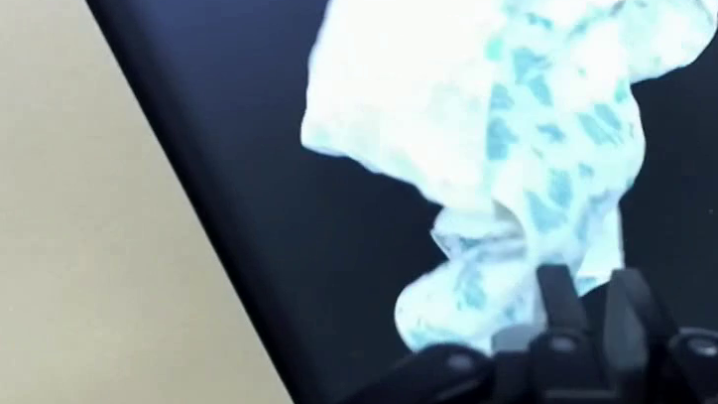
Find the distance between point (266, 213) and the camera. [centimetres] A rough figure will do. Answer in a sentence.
Point (266, 213) is at a depth of 34 cm.
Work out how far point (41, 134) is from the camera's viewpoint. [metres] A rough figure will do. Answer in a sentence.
The camera is separated from point (41, 134) by 0.33 m.
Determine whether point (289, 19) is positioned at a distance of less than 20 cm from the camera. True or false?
False.
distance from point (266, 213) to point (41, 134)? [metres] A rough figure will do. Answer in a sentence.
In the real scene, point (266, 213) and point (41, 134) are separated by 0.10 m, point to point.
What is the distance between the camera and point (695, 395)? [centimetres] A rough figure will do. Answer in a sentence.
The range from the camera to point (695, 395) is 11 cm.
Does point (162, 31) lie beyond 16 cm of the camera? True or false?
True.
